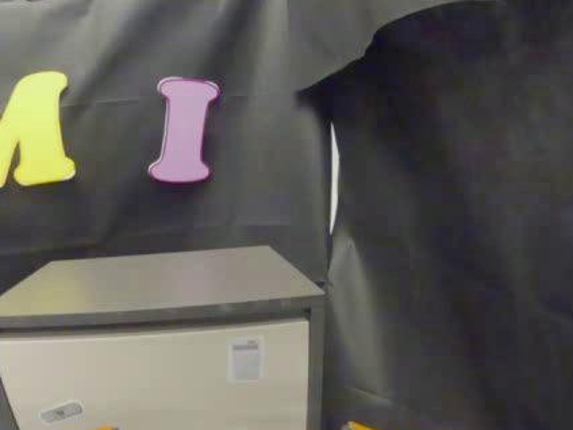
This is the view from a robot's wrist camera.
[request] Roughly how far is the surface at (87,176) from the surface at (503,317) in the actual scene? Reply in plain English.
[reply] Straight line: 36.5 inches.
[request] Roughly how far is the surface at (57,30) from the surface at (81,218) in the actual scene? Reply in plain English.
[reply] Straight line: 22.0 inches.
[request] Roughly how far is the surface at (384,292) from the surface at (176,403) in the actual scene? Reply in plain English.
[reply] Straight line: 23.3 inches.
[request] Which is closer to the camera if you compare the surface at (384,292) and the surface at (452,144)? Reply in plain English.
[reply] That would be the surface at (452,144).
